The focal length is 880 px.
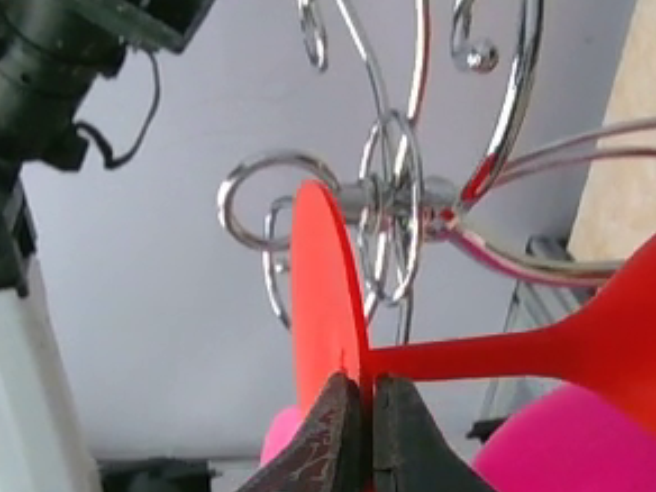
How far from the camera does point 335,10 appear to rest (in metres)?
0.74

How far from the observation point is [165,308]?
871 mm

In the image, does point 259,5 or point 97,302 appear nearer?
point 259,5

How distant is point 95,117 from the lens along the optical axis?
76.0cm

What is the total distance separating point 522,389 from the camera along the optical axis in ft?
3.03

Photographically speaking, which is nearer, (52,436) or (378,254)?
(378,254)

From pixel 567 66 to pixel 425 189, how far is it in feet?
1.96

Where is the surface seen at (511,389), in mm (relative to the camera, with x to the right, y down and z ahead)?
(201, 158, 950)

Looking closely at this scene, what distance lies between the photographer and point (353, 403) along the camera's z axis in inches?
5.00

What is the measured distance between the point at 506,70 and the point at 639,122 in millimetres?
147

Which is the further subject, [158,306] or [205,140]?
[158,306]

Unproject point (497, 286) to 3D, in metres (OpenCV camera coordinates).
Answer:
(0.183, 0.044, 0.939)

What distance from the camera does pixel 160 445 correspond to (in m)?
0.96

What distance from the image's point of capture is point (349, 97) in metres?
0.79

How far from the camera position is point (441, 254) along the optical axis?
90.4cm

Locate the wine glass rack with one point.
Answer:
(405, 183)

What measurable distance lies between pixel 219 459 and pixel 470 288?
33.8 cm

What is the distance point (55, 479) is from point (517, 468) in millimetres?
335
